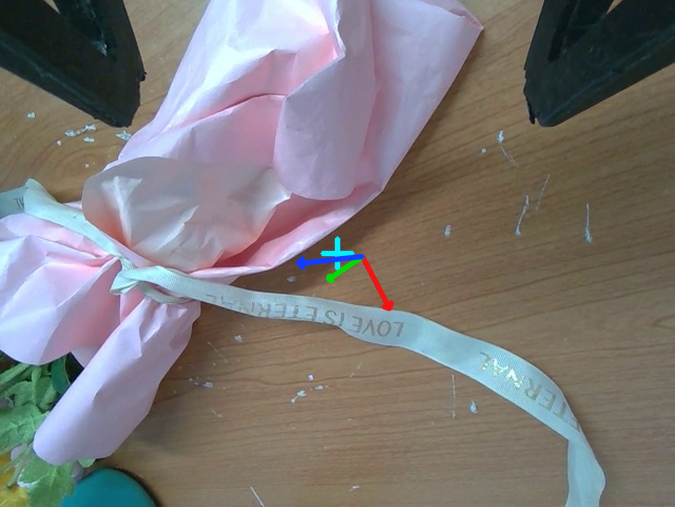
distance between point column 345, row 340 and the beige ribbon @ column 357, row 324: 0.035 m
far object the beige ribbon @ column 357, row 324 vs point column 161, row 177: the beige ribbon @ column 357, row 324
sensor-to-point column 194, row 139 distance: 0.169 m
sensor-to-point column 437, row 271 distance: 0.232 m
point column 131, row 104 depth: 0.089 m
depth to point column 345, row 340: 0.265 m
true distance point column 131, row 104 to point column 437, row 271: 0.179 m
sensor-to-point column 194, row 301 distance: 0.255 m
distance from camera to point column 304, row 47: 0.156 m
